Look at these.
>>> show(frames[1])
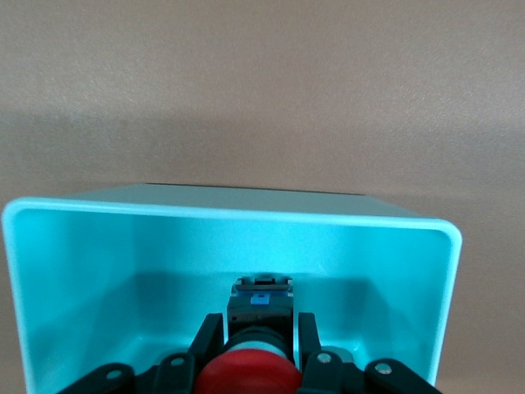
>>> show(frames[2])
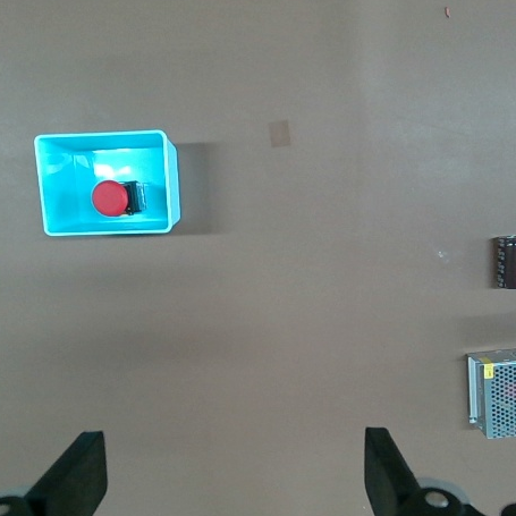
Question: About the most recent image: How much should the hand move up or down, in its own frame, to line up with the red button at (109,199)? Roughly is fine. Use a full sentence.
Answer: The up/down offset of the red button at (109,199) from the tool axis, in the gripper's own frame, is 115 mm up.

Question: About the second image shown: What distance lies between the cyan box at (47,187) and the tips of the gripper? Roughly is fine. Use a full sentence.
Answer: From the end effector fingertips to the cyan box at (47,187) it is 427 mm.

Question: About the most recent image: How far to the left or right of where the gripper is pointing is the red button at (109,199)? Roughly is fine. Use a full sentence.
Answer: The off-center distance of the red button at (109,199) from the gripper centerline is 157 mm to the left.

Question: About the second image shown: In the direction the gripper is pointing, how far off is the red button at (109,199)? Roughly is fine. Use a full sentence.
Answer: The forward offset of the red button at (109,199) from the gripper's fingertips along the gripper's axis is 317 mm.

